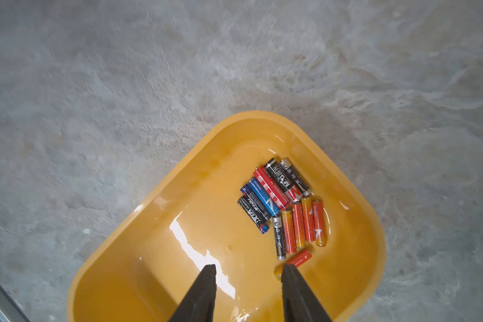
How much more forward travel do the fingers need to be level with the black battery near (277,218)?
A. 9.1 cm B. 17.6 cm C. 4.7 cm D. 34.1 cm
A. 9.1 cm
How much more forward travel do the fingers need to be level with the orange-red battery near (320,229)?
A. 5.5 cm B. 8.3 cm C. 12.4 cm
B. 8.3 cm
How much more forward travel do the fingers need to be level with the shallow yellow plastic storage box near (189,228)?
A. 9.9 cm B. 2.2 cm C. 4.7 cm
A. 9.9 cm
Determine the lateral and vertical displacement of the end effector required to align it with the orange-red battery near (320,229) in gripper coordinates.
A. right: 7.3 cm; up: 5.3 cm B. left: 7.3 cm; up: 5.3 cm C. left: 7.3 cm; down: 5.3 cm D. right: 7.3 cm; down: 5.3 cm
D. right: 7.3 cm; down: 5.3 cm
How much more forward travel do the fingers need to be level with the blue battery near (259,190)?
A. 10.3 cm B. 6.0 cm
A. 10.3 cm
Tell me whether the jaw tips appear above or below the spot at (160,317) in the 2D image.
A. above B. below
A. above
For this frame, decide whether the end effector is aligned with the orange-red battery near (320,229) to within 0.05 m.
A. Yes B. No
B. No
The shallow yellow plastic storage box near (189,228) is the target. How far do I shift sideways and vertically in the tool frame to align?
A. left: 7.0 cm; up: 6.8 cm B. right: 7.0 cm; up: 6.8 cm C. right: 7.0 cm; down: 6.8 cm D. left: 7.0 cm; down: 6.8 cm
D. left: 7.0 cm; down: 6.8 cm
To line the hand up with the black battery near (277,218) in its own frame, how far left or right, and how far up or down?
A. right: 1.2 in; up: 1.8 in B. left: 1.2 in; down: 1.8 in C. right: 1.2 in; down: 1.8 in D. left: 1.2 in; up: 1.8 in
C. right: 1.2 in; down: 1.8 in
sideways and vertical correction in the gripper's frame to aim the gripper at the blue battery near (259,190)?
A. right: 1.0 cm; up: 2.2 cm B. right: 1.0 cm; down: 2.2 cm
B. right: 1.0 cm; down: 2.2 cm
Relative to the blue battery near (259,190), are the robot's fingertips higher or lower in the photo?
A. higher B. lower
B. lower
